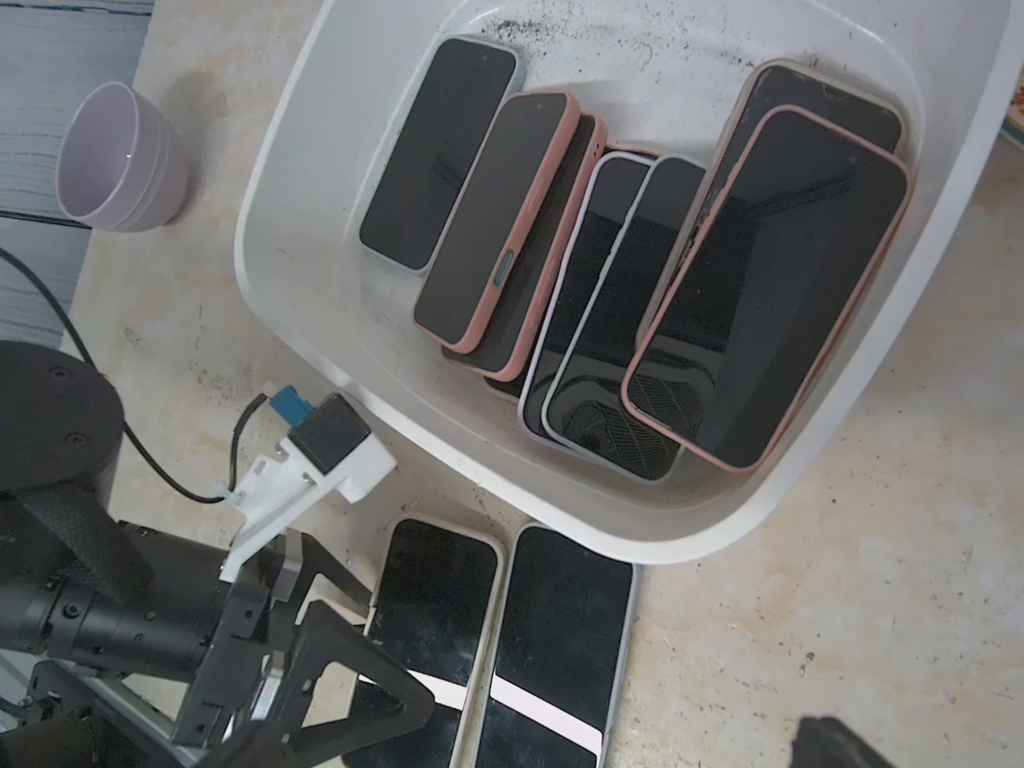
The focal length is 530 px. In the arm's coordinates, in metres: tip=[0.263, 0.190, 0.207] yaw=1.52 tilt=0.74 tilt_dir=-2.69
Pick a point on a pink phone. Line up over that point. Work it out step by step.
Pink phone: at (528, 137)
Going straight down, the gripper lands at: (701, 590)
Error right in the picture ≈ -0.086 m
Error up in the picture ≈ 0.240 m
Picture right, in the arm's axes = (cos(yaw), sin(yaw)) = (cos(1.52), sin(1.52)) = (0.051, 0.999)
Picture up, in the arm's axes = (-sin(yaw), cos(yaw)) = (-0.999, 0.051)
Move = error right × picture right + error up × picture up = -0.086 × (0.051, 0.999) + 0.240 × (-0.999, 0.051) = (-0.244, -0.074) m
Goal = tip + move = (0.263, 0.190) + (-0.244, -0.074) = (0.019, 0.116) m
Length of the move = √((-0.244)² + (-0.074)²) = 0.255 m
Lined up already (within 0.02 m)? 0.255 ≥ 0.02, so no
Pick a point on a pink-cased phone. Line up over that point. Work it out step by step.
Pink-cased phone: at (507, 249)
Going straight down, the gripper lands at: (701, 590)
Error right in the picture ≈ -0.098 m
Error up in the picture ≈ 0.175 m
Picture right, in the arm's axes = (cos(yaw), sin(yaw)) = (cos(1.52), sin(1.52)) = (0.051, 0.999)
Picture up, in the arm's axes = (-sin(yaw), cos(yaw)) = (-0.999, 0.051)
Move = error right × picture right + error up × picture up = -0.098 × (0.051, 0.999) + 0.175 × (-0.999, 0.051) = (-0.180, -0.089) m
Goal = tip + move = (0.263, 0.190) + (-0.180, -0.089) = (0.083, 0.101) m
Length of the move = √((-0.180)² + (-0.089)²) = 0.201 m
Lined up already (within 0.02 m)? 0.201 ≥ 0.02, so no
